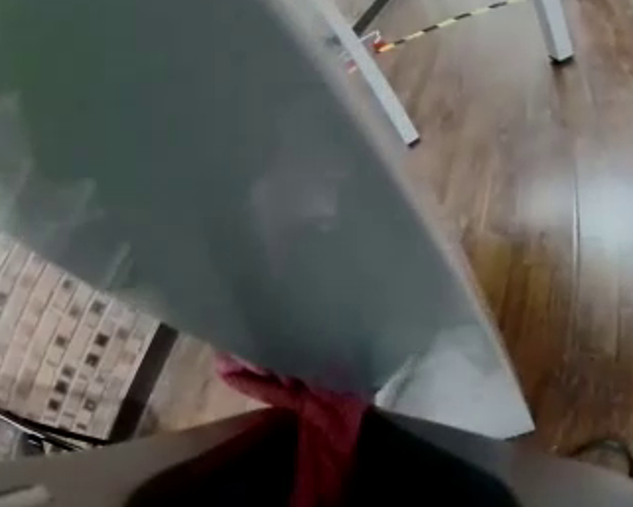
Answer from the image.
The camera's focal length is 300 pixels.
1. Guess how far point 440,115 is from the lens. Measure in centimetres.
77.8cm
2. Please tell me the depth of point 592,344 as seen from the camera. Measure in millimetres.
290mm
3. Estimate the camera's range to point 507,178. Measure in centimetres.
52.3cm
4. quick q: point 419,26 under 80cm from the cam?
no
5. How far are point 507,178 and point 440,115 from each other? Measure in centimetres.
35.6cm
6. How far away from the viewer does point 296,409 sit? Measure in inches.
3.8in
